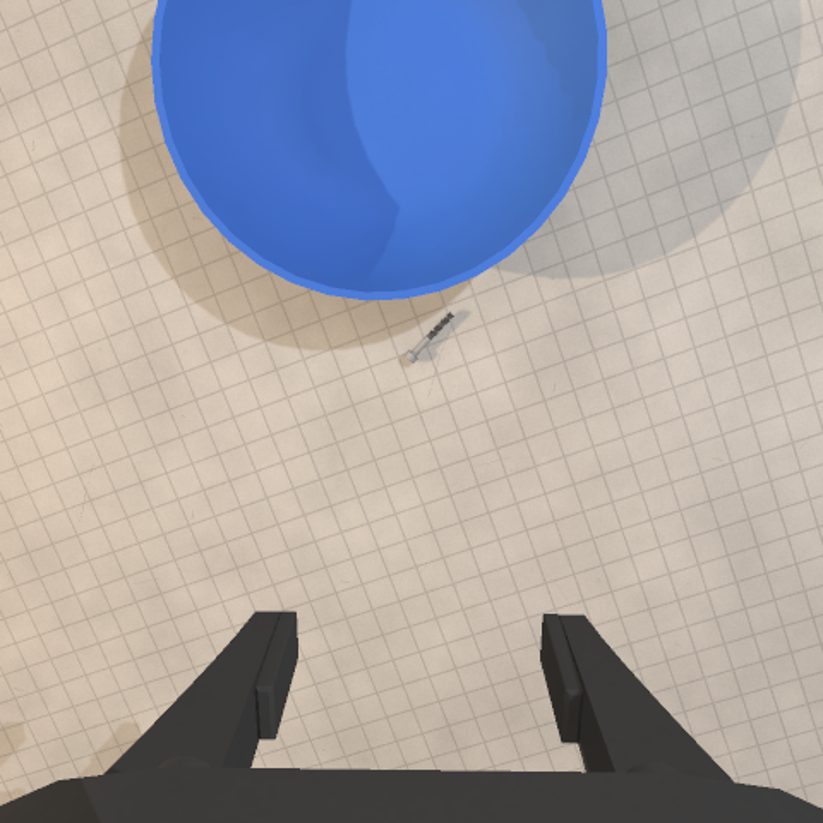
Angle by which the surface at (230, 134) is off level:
46°
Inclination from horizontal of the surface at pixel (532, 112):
41°
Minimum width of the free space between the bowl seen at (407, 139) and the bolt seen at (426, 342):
0.027 meters
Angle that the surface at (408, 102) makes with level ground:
0°
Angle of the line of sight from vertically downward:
11°
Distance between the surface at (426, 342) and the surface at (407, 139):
0.080 meters
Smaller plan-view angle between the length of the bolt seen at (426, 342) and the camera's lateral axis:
46°
